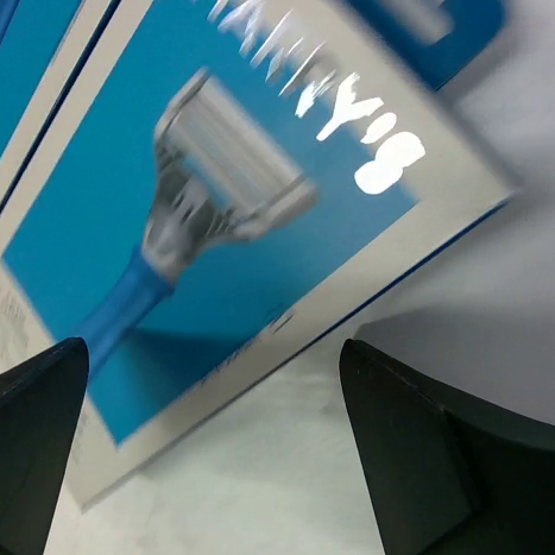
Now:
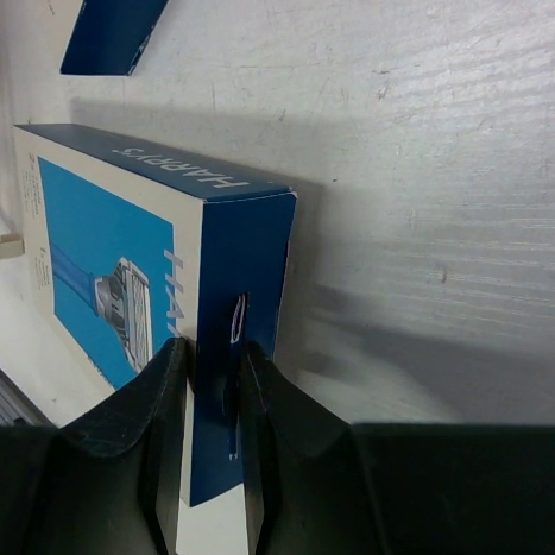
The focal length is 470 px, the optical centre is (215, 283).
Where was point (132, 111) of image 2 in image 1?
hidden
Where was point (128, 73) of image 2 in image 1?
hidden
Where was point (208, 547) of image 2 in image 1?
out of view
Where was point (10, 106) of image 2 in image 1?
out of view
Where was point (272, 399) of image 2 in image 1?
on the gripper
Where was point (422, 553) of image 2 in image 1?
on the gripper
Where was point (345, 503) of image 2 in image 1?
on the gripper
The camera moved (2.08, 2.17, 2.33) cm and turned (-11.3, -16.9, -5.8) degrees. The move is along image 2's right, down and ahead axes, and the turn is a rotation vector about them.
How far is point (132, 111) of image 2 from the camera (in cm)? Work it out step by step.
In image 1: hidden, so can't triangulate
Estimated depth ≈ 22.2 cm
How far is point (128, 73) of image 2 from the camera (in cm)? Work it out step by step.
In image 1: hidden, so can't triangulate
Estimated depth ≈ 21.3 cm
